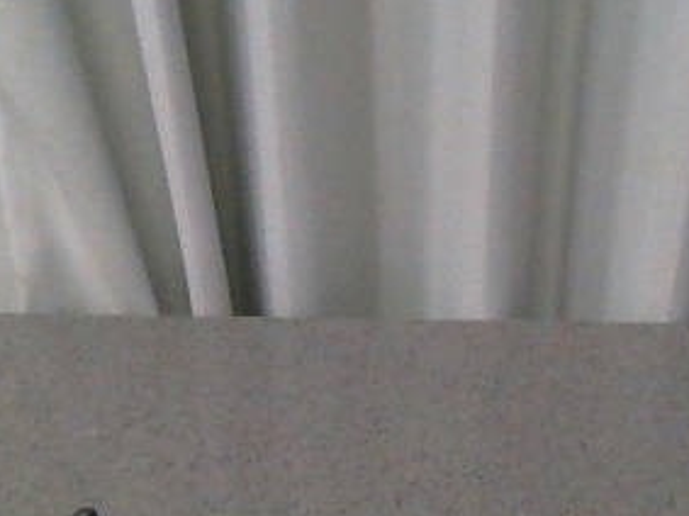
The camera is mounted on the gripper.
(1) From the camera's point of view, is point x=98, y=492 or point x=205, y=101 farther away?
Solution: point x=205, y=101
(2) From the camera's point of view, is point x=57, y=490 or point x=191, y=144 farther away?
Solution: point x=191, y=144
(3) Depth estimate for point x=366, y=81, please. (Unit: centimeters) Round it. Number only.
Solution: 66
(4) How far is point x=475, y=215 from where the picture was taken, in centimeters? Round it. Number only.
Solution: 66
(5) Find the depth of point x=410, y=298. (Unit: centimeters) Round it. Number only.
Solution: 73
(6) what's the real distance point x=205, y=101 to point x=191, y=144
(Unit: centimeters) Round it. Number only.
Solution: 4
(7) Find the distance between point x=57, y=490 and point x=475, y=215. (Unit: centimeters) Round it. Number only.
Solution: 32
